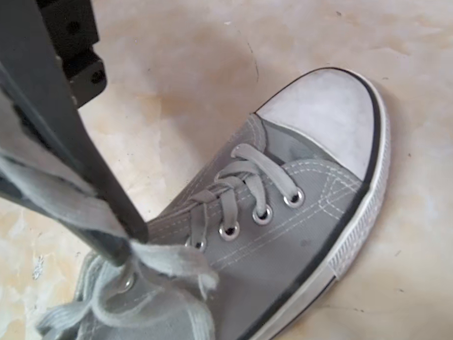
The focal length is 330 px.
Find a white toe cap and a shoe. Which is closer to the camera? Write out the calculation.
White toe cap: pixel (326, 106), depth ≈ 17.4 cm
Shoe: pixel (277, 208), depth ≈ 15.1 cm
Comparison: 15.1 < 17.4
Answer: shoe
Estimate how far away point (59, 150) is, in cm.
9.8
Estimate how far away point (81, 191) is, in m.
0.097
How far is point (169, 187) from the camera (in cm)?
23.4
